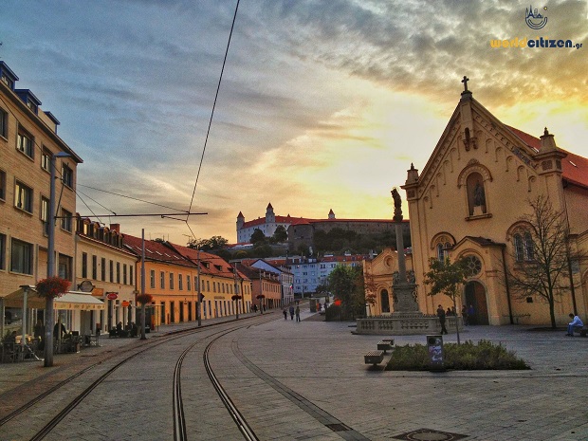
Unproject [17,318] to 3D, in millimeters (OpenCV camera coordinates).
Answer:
(-13200, 4664, 24266)

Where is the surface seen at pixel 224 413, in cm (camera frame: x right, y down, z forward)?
(-124, 342, 904)

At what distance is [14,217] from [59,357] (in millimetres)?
7255

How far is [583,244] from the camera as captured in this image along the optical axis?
32781 millimetres

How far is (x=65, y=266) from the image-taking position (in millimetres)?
32094

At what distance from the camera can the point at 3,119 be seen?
23.8 meters

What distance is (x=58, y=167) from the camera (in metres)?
30.7

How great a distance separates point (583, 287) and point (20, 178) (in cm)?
3370

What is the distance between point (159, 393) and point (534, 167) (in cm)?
3270

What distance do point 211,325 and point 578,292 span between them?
3114cm

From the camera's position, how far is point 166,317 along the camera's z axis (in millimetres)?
52625

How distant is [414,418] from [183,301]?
51840mm

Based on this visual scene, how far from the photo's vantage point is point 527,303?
35031mm

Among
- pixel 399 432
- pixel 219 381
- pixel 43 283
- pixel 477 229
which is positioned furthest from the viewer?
pixel 477 229

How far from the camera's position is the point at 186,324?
50.7 m

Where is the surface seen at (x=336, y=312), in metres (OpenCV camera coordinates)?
(4.40, 9.59, 53.00)

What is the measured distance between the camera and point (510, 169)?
37531 mm

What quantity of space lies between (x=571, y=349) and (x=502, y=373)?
7134mm

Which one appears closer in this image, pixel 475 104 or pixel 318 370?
pixel 318 370

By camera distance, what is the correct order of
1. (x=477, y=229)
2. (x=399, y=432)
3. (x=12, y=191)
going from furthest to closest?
(x=477, y=229) → (x=12, y=191) → (x=399, y=432)

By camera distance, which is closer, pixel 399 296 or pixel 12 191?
pixel 12 191

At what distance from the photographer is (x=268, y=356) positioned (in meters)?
19.4

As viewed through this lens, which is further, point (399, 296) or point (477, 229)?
point (477, 229)
